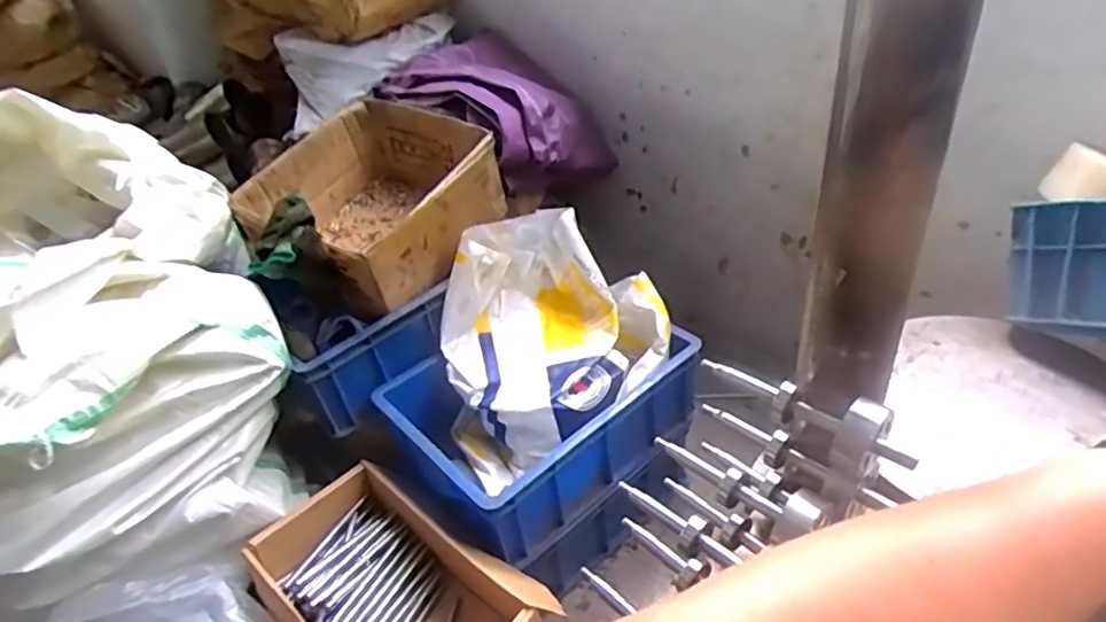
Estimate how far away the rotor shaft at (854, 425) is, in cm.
50.4
